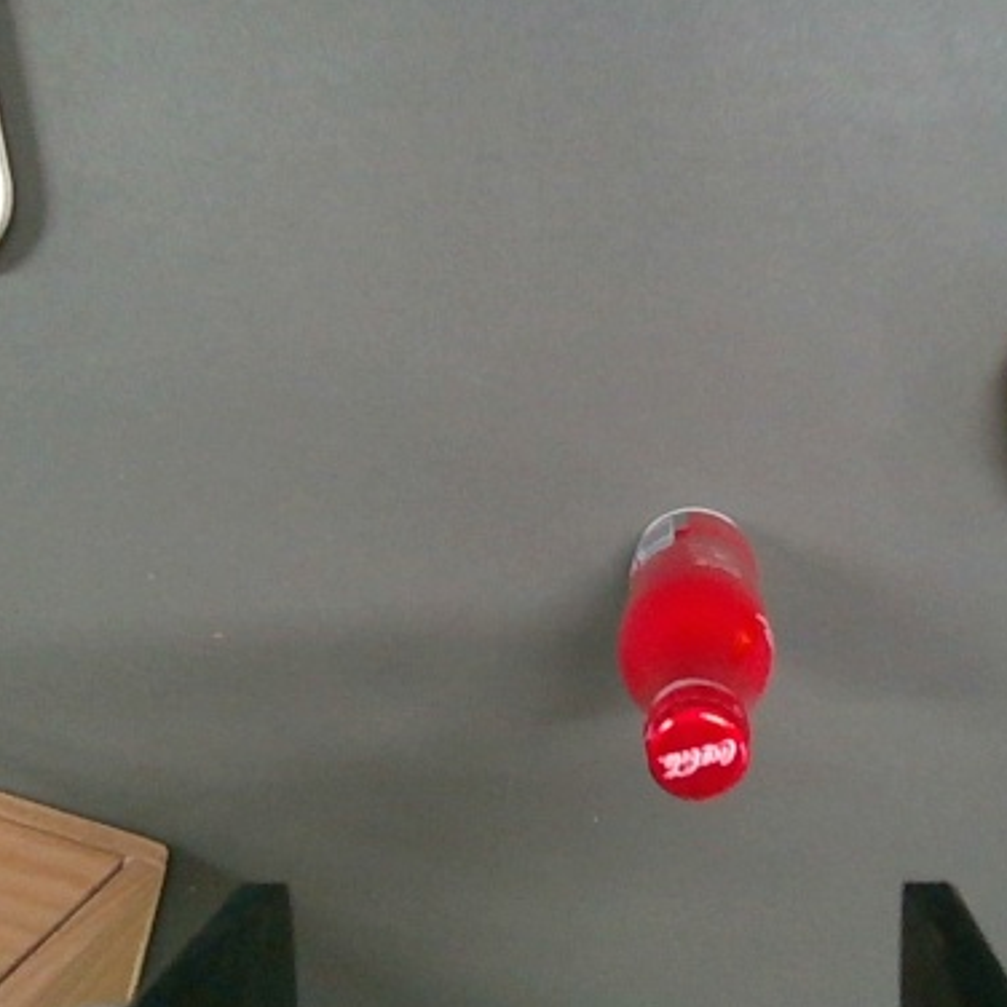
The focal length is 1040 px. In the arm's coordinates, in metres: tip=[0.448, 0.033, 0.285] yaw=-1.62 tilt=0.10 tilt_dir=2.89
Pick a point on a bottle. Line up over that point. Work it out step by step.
Bottle: at (694, 633)
Spot straight below the gripper: (643, 516)
Error right in the picture ≈ 0.020 m
Error up in the picture ≈ -0.011 m
Picture right, in the arm's axes = (cos(yaw), sin(yaw)) = (cos(-1.62), sin(-1.62)) = (-0.049, -0.999)
Picture up, in the arm's axes = (-sin(yaw), cos(yaw)) = (0.999, -0.049)
Move = error right × picture right + error up × picture up = 0.020 × (-0.049, -0.999) + (-0.011) × (0.999, -0.049) = (-0.012, -0.019) m
Goal = tip + move = (0.448, 0.033) + (-0.012, -0.019) = (0.436, 0.014) m
Distance to move = √((-0.012)² + (-0.019)²) = 0.022 m
Already lined up (within 0.02 m)? 0.022 ≥ 0.02, so no
